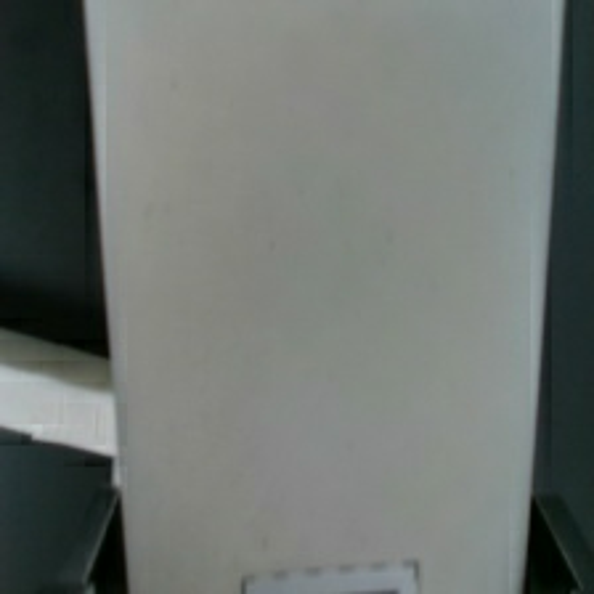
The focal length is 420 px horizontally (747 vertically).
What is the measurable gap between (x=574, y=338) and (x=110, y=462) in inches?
12.13

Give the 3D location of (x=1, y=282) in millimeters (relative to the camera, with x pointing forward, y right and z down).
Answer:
(254, -181, -3)

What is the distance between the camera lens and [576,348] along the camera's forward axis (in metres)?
0.280

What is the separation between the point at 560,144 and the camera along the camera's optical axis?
26.2 cm

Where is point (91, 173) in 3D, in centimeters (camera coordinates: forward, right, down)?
(24.9, -12.4, -4.0)

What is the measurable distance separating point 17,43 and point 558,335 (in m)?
0.347

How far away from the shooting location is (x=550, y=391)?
0.283 meters

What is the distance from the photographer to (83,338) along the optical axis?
0.260 metres

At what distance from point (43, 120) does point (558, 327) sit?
1.076 feet

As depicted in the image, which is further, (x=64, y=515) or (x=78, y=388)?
(x=64, y=515)

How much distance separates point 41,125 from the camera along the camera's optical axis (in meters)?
0.244

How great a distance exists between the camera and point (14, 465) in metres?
0.267

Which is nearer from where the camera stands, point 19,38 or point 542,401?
point 19,38

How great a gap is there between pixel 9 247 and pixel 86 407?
76 millimetres

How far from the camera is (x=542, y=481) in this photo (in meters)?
0.291

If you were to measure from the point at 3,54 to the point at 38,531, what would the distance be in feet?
0.553

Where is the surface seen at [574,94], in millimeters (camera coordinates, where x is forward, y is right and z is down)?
(258, 168, -69)

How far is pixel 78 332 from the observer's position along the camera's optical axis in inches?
10.24

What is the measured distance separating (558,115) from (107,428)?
11.38 inches

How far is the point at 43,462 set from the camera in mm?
269

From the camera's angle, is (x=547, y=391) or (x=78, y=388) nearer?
(x=78, y=388)
